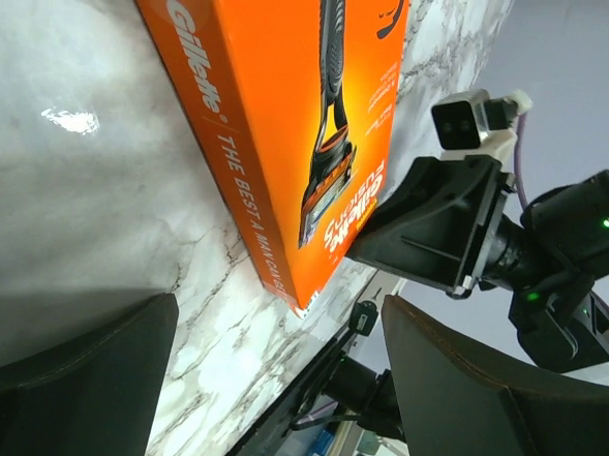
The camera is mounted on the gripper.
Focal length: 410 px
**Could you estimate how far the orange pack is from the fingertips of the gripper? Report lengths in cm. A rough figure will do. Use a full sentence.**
Measured at the fingertips, my distance to the orange pack is 8cm.

